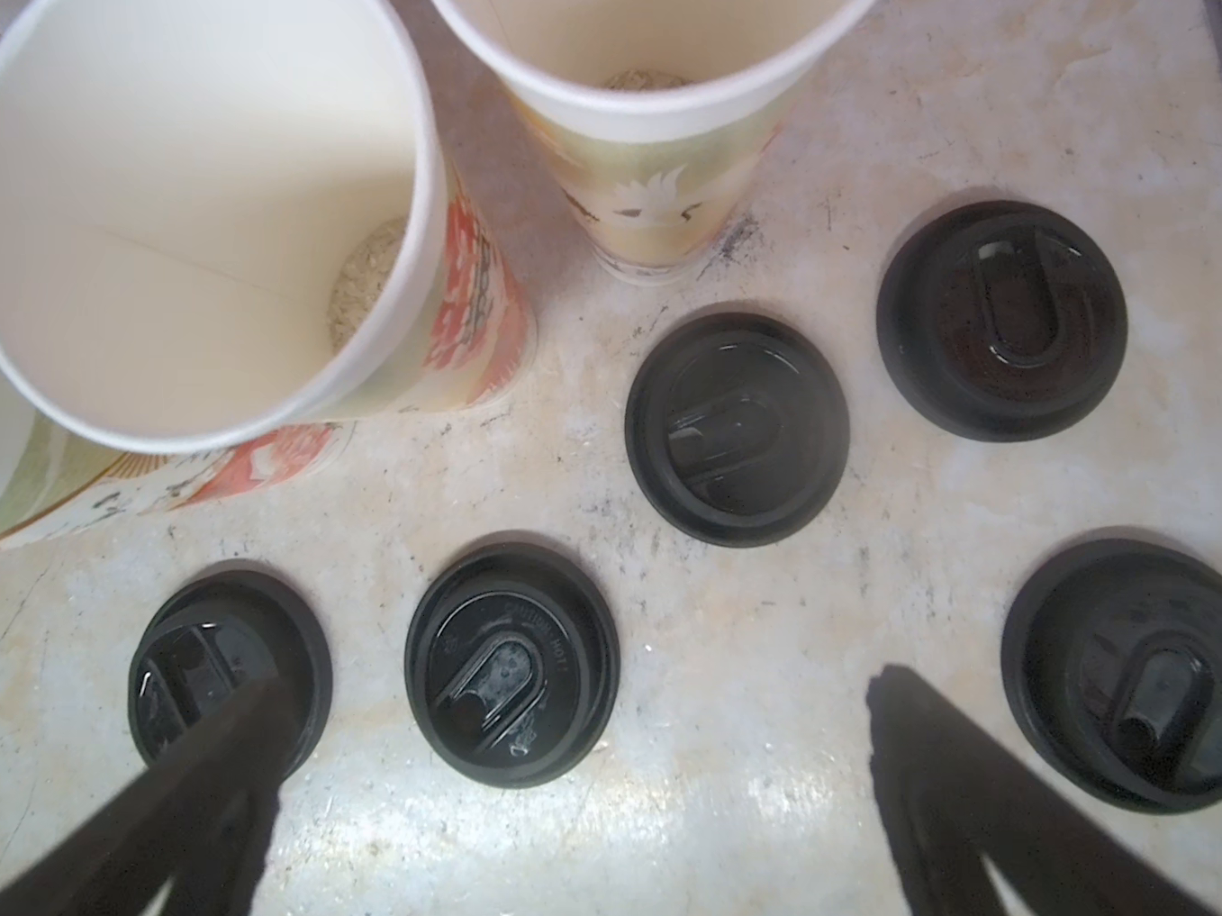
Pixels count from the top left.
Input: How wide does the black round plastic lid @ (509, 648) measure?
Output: About 8.5 cm.
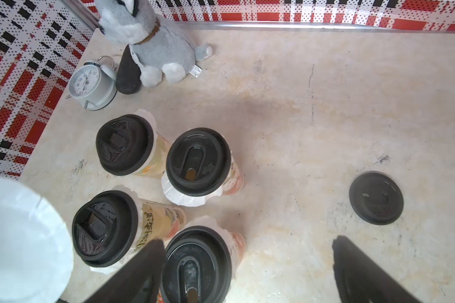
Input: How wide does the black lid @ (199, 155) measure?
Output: About 8.3 cm.
